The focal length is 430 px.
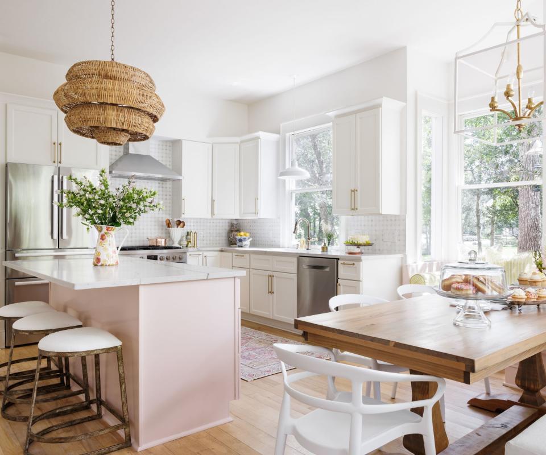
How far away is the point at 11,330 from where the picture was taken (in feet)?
13.8

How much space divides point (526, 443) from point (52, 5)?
431cm

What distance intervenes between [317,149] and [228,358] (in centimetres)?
352

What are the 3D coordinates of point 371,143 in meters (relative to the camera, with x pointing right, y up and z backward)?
(1.00, 0.85, -4.41)

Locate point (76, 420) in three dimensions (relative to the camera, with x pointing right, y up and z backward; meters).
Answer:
(-1.14, -1.12, -2.52)

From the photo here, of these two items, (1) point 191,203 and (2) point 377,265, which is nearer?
(2) point 377,265

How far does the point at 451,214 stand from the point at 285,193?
7.03 feet

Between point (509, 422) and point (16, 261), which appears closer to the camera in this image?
point (509, 422)

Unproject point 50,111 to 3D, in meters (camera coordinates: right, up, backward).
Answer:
(-2.33, 1.21, -4.54)

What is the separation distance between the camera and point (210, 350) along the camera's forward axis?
8.43 ft

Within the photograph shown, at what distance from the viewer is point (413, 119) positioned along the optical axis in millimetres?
4590

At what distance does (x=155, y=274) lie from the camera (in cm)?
244

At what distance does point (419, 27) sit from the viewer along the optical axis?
4.02 m

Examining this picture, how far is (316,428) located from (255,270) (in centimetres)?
375

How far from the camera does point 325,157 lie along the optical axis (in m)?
5.45

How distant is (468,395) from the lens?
307cm

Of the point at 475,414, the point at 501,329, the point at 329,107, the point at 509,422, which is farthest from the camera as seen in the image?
the point at 329,107

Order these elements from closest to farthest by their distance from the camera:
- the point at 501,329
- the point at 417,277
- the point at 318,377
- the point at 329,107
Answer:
the point at 501,329
the point at 318,377
the point at 417,277
the point at 329,107

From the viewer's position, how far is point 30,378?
3.15 m

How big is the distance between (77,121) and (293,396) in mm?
1824

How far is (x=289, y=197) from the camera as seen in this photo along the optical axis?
233 inches

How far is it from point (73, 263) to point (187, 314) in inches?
51.0

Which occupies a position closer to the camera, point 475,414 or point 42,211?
point 475,414
